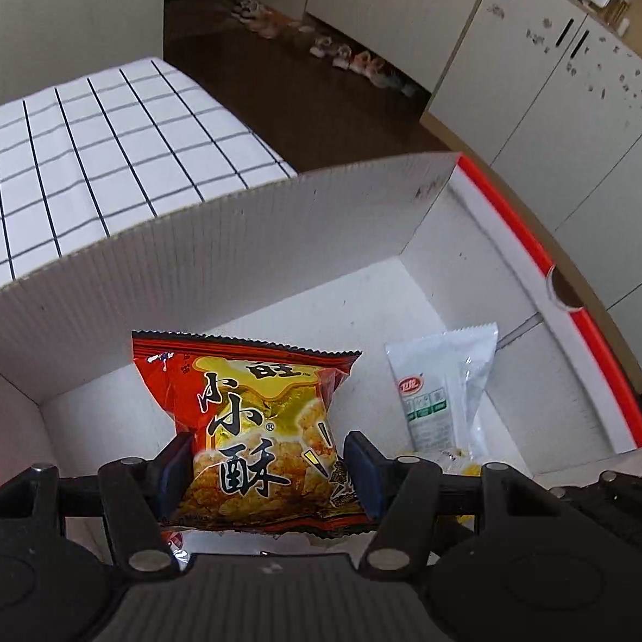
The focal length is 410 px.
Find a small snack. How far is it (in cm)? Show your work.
Location: (251, 404)
Edge pixels: (246, 529), (253, 341)
Size in the image = sqrt((253 - 246)^2 + (529 - 341)^2) = 188 px
Real size ≈ 6.9 cm
Distance = focal length * real size / size in the image = 410 * 6.9 / 188 = 15.0 cm
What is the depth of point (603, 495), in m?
0.106
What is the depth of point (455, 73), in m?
1.281
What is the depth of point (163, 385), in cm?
15.0
